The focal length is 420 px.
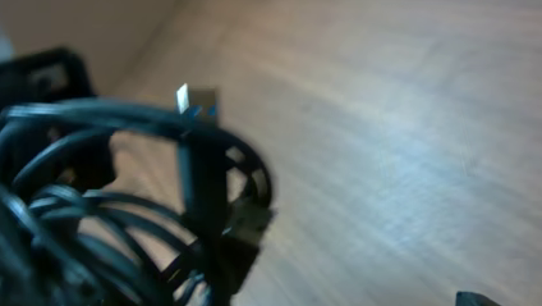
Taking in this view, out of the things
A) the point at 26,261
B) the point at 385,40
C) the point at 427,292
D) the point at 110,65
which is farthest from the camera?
the point at 110,65

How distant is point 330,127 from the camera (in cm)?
42.6

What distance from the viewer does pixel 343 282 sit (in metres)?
0.333

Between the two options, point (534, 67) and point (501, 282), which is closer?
point (501, 282)

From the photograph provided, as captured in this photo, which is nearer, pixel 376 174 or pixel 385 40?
pixel 376 174

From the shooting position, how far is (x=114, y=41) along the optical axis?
2.707 feet

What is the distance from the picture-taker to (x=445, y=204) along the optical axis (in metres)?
0.310

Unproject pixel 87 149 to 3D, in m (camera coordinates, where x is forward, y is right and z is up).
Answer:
(0.204, -0.088, 0.002)

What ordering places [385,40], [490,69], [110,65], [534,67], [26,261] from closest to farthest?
[26,261] < [534,67] < [490,69] < [385,40] < [110,65]

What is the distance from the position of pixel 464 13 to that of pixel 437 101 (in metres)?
0.099

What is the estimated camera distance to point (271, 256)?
39.4 centimetres

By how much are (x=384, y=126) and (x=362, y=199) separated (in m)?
0.074

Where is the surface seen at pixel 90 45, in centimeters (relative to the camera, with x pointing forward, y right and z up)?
(80.5, -34.2, 20.3)

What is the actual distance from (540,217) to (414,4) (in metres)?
0.263

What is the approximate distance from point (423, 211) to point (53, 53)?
10.56 inches

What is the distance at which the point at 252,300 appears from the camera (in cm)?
38.3

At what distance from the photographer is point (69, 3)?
763mm

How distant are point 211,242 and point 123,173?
577mm

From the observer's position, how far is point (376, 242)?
0.332m

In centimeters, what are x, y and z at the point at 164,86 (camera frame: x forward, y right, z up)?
(71.6, -18.0, 11.2)

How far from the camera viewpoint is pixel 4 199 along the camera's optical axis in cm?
13.5

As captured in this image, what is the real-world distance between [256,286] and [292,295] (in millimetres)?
44

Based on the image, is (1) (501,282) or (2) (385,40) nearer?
(1) (501,282)
